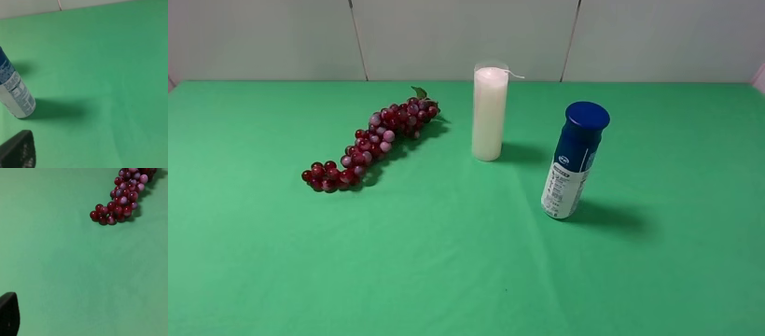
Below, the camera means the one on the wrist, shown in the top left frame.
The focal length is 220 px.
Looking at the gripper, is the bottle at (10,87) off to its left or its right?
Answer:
left
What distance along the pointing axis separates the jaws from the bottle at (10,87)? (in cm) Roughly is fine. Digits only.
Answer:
22
